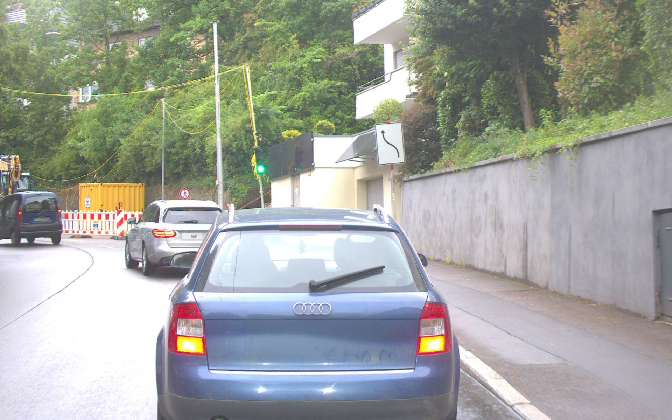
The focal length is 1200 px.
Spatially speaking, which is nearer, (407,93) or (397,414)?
(397,414)

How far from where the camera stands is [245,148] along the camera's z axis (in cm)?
4763

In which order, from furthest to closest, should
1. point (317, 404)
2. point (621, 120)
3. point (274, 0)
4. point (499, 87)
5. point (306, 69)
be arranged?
point (274, 0) > point (306, 69) > point (499, 87) > point (621, 120) > point (317, 404)

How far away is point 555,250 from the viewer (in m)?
16.8

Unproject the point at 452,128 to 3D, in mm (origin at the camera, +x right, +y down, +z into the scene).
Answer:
(2611, -1688, 26295)

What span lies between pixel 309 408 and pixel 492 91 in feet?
60.2

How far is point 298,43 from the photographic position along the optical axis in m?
50.2

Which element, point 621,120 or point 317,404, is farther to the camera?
point 621,120

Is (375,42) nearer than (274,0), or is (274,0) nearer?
(375,42)

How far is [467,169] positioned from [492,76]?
2.96m

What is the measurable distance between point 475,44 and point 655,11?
5.73 meters

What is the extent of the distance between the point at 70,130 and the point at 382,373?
6288 cm

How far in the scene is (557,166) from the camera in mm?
16725

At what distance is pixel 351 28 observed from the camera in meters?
51.4

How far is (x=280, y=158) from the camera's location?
158 ft

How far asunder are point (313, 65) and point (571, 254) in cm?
3487

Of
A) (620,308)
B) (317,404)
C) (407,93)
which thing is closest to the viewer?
(317,404)

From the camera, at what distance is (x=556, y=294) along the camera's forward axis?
641 inches

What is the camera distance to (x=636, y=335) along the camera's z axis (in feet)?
38.6

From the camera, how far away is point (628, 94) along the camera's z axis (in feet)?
57.0

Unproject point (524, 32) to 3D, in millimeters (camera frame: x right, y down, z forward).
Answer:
(3471, -3143, 21822)

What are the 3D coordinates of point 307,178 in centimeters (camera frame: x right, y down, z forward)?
(-84, -89, 3923)

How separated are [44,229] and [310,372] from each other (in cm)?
3537
